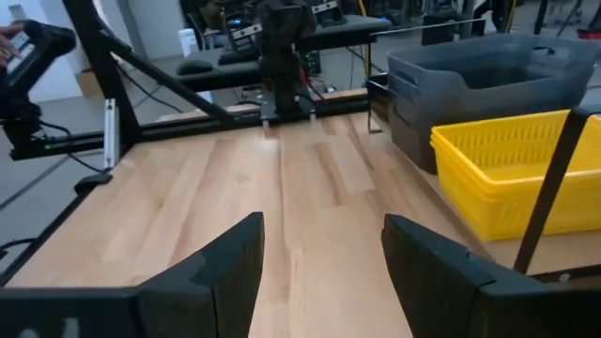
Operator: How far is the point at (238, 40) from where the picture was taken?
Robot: roughly 0.465m
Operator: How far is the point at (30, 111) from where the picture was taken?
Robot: roughly 0.644m
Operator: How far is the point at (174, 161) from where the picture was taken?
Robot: roughly 0.560m
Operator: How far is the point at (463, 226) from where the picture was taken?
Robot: roughly 0.339m
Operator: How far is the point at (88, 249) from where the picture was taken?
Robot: roughly 0.373m
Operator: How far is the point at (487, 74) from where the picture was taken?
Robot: roughly 0.453m
